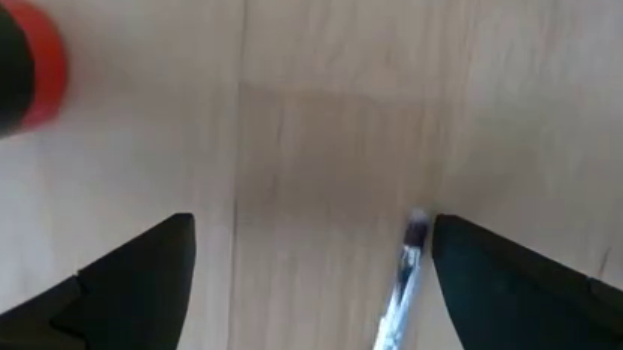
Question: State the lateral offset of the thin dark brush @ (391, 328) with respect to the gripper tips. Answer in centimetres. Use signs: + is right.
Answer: 1.7

